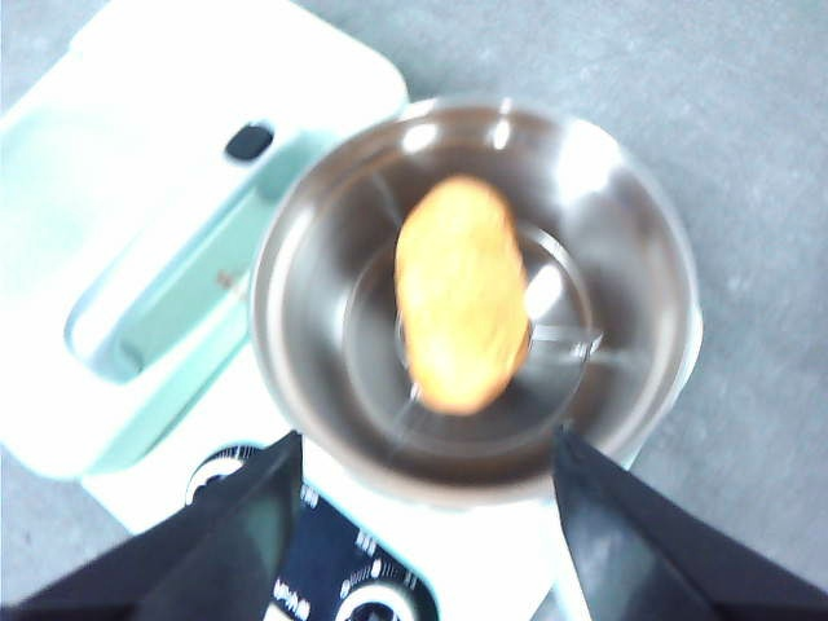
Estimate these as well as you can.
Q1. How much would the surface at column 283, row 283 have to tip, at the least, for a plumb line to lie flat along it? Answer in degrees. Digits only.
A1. 26

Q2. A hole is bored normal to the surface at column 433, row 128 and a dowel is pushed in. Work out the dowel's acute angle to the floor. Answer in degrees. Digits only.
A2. 35

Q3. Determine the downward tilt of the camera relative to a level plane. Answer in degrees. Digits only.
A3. 74

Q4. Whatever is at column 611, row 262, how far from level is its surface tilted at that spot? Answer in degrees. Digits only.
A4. 73

